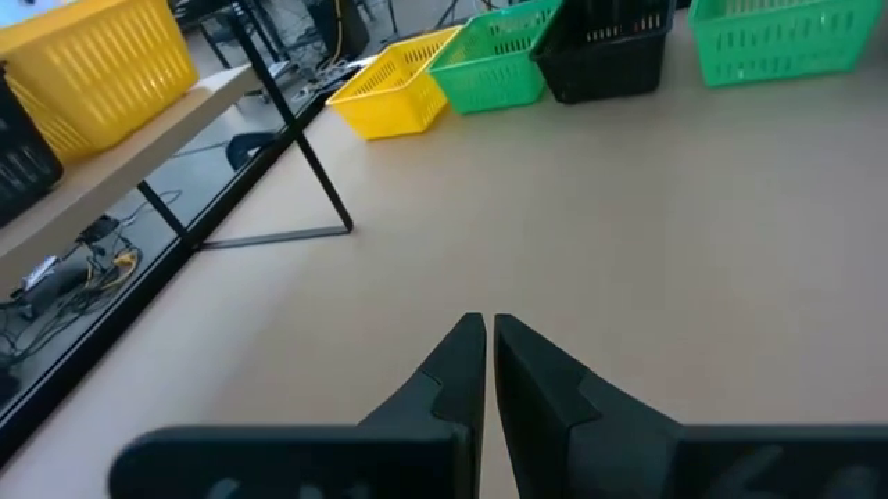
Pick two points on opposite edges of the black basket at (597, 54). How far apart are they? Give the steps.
Real size ≈ 11.1 cm
Opposite edges: (533, 51), (662, 51)
Size in pixels = 662 − 533 = 129 px
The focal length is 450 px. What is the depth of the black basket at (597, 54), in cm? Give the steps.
Depth = focal length × real size ÷ size in pixels = 450 × 11.1 ÷ 129 = 38.7 cm
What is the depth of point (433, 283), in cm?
30.9
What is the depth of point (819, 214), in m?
0.240
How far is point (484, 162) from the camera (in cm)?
40.6
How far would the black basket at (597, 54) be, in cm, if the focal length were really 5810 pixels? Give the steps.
Depth = focal length × real size ÷ size in pixels = 5810 × 11.1 ÷ 129 = 499.9 cm
